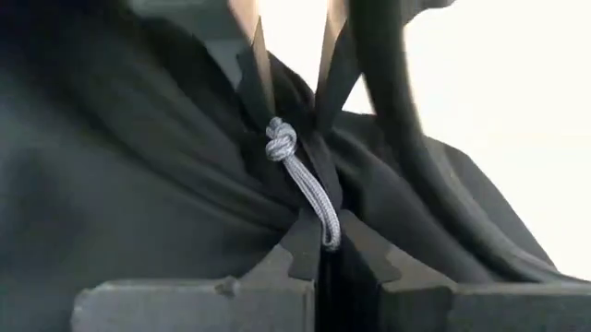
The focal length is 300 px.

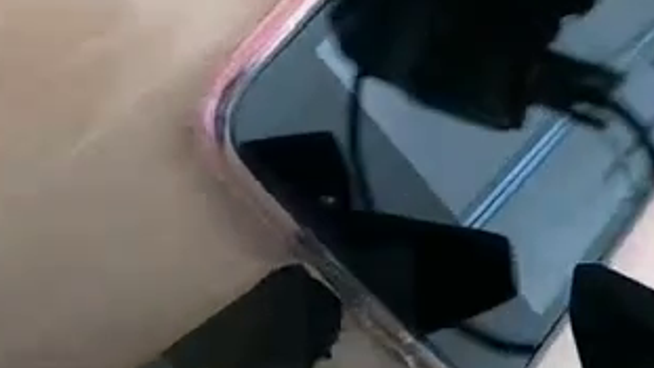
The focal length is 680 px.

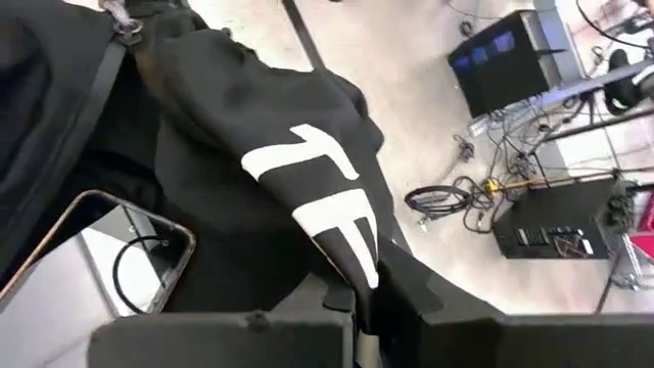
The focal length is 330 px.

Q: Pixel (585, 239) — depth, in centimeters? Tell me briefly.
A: 176.6 centimetres from the camera.
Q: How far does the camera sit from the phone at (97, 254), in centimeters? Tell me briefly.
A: Roughly 20.8 centimetres.
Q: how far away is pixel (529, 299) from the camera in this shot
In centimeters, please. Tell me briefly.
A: Estimated at 230.2 centimetres.
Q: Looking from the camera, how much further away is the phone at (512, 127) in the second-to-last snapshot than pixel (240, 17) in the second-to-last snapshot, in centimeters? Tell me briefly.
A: Close to 2.0 centimetres.
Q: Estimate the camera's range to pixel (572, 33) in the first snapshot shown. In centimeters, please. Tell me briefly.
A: 19.8 centimetres or so.
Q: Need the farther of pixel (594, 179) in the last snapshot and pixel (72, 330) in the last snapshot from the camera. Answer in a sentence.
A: Pixel (594, 179) in the last snapshot is the farther one.
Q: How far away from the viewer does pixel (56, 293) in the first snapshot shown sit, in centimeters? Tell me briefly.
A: Close to 11.0 centimetres.
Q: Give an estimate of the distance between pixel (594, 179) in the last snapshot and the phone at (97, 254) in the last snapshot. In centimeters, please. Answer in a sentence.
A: My estimate is 264.8 centimetres.
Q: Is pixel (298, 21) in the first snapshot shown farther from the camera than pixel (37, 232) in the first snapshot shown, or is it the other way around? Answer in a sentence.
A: The farther one is pixel (298, 21) in the first snapshot shown.
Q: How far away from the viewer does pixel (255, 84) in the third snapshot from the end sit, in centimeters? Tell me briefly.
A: Roughly 11.3 centimetres.
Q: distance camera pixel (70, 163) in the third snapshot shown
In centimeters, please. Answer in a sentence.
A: The camera is 19.4 centimetres from pixel (70, 163) in the third snapshot shown.
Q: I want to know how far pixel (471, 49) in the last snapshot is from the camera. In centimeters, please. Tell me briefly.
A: Around 214.2 centimetres.
